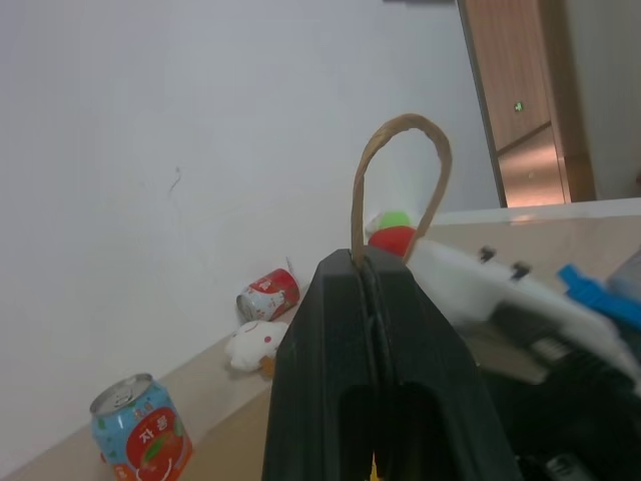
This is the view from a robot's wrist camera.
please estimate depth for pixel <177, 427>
Approx. 34.3 cm.

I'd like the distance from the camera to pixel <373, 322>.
Approx. 6.7 cm.

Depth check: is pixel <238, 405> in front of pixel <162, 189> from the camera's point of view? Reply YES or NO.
YES.

